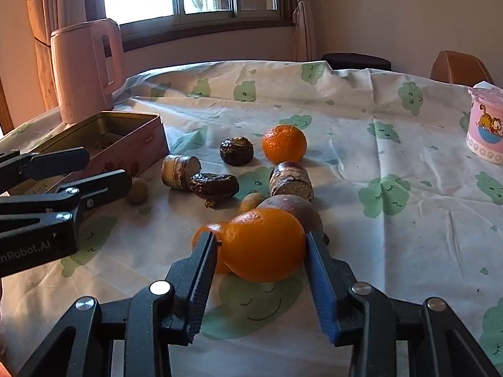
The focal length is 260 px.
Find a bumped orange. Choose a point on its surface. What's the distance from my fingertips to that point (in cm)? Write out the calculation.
Where the fingertips would meet: pixel (260, 242), depth ≈ 12.9 cm
Bumped orange: pixel (263, 242), depth ≈ 10.2 cm
Ahead = object depth - fingertip depth = 10.2 - 12.9 = -2.7 cm
Right of the fingertips ≈ 0.1 cm
Down from the fingertips ≈ -0.7 cm
Distance = sqrt(ahead^2 + right^2 + down^2) = sqrt((-2.7)^2 + 0.1^2 + (-0.7)^2) = 2.8 cm
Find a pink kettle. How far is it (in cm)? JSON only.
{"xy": [84, 87], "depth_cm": 44.1}
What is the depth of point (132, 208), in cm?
22.0
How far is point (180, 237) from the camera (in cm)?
19.0
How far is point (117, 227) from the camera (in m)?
0.20
